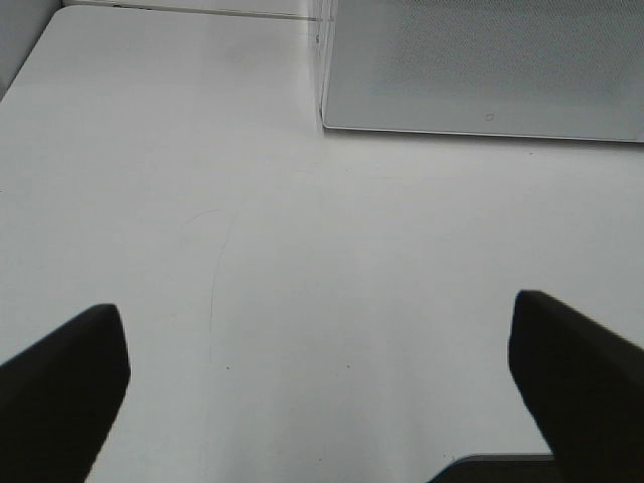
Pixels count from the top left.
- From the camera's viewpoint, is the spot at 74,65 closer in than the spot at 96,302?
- nope
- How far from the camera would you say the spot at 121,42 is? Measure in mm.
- about 651 mm
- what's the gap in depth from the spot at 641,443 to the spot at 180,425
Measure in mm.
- about 260 mm
